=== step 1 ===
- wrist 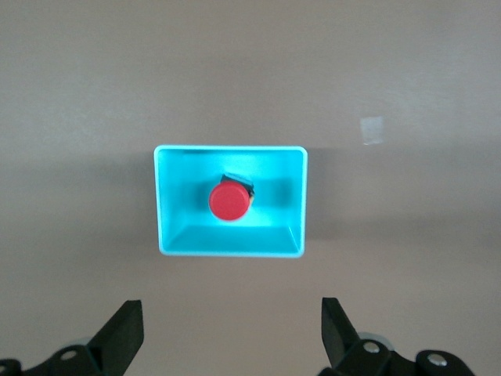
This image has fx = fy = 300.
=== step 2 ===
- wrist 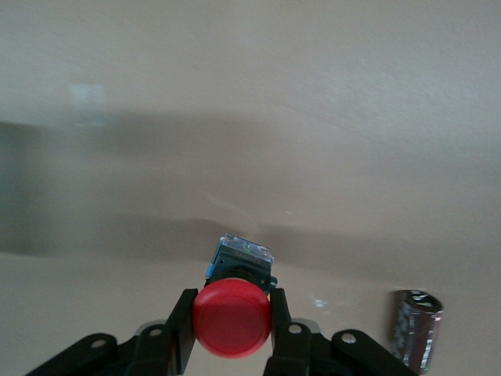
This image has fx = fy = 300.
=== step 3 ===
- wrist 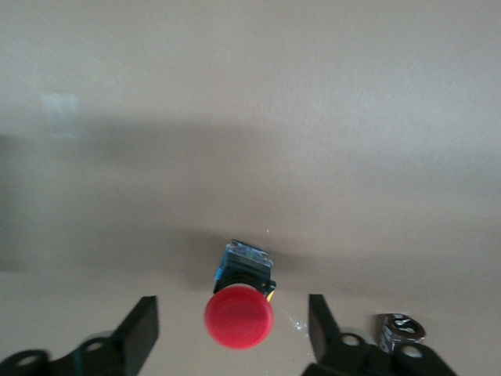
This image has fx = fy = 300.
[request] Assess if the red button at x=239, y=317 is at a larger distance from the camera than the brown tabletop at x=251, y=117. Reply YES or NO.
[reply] NO.
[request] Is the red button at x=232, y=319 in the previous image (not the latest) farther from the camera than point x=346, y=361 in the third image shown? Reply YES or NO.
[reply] YES.
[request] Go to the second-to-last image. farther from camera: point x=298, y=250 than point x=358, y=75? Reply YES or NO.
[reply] YES.
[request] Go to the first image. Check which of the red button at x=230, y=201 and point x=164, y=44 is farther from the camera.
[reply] point x=164, y=44
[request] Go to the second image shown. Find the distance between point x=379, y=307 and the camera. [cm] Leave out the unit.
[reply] 26.9
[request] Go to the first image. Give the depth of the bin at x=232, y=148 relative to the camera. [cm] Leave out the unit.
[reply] 29.4
